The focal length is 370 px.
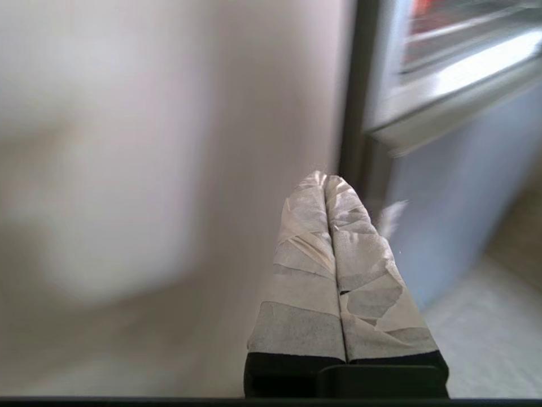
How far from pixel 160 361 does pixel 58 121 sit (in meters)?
0.461

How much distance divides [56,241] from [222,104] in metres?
0.218

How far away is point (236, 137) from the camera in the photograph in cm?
43.3

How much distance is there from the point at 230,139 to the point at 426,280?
31.30 inches

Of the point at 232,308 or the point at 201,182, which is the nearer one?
the point at 201,182

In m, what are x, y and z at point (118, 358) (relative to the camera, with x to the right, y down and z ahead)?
(-0.228, 0.232, 0.563)

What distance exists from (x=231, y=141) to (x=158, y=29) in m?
0.146

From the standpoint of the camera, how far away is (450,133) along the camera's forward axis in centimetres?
55.7

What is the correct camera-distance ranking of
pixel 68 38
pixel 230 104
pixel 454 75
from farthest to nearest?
pixel 454 75 → pixel 230 104 → pixel 68 38

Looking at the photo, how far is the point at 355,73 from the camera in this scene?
476 mm

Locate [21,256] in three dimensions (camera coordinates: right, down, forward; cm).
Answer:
(-24.3, 5.2, 37.4)

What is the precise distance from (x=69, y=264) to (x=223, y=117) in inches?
9.01

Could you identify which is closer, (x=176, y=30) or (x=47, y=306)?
(x=176, y=30)

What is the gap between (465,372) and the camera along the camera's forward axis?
3.440ft

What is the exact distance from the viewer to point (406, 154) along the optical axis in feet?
1.677

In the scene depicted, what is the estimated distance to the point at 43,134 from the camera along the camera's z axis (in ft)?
1.037

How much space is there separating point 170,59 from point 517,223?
1.563 meters

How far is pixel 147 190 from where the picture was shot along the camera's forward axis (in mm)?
409

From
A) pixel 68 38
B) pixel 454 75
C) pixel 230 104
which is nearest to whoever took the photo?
pixel 68 38

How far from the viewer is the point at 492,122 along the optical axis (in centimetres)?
63.1

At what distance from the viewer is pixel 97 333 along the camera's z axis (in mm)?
503

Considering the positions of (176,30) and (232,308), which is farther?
(232,308)

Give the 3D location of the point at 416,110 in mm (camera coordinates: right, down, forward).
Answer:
(228, -147, 574)
